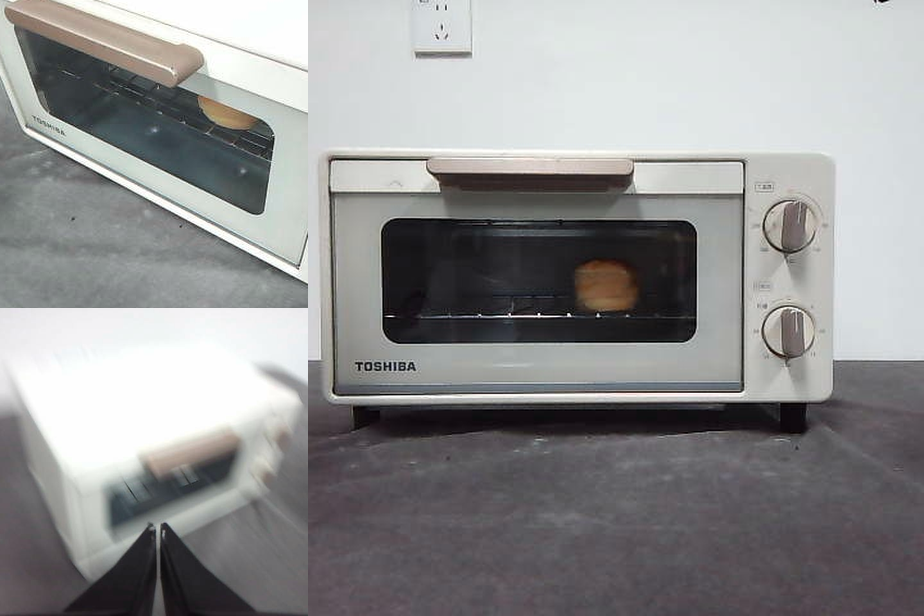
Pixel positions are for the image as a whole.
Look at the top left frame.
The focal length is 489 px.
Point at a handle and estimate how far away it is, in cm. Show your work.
Pixel: (105, 40)
Edges: (96, 58), (109, 21)
Span in pixels = √((109 - 96)² + (58 - 21)²) = 39 px
Physical span ≈ 2.5 cm
Distance = focal length · physical span / span in pixels = 489 · 2.5 / 39 = 31.3 cm
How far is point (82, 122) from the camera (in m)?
0.448
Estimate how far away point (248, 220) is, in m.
0.362
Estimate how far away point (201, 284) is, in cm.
40.0
